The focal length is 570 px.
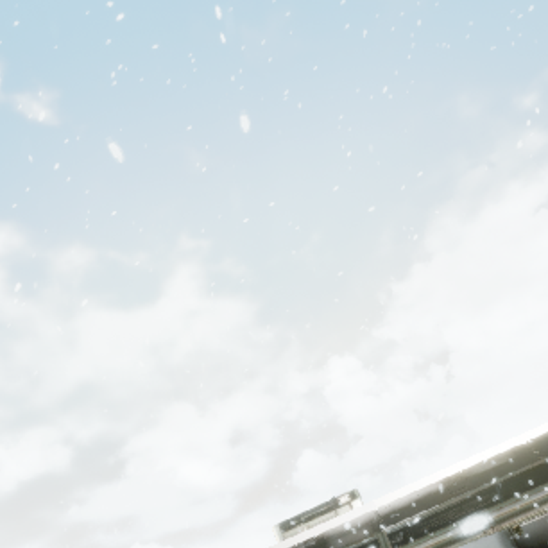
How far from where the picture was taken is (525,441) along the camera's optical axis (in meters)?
12.5

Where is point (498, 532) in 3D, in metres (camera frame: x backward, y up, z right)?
(-8.98, -4.34, 3.74)

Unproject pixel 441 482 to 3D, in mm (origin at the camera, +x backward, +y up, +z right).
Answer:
(-12360, -4777, 3782)

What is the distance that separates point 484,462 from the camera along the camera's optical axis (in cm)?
1225

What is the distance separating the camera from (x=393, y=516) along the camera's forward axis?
11786 millimetres

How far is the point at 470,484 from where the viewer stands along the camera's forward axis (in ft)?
38.3

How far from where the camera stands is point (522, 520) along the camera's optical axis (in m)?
9.33

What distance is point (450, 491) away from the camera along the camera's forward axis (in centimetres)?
1176

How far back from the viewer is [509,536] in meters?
9.01

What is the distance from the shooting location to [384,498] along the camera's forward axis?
12.7 m

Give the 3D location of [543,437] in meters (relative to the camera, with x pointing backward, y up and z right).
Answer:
(-12.13, -3.66, 5.90)

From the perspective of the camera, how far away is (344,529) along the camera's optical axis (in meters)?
12.2
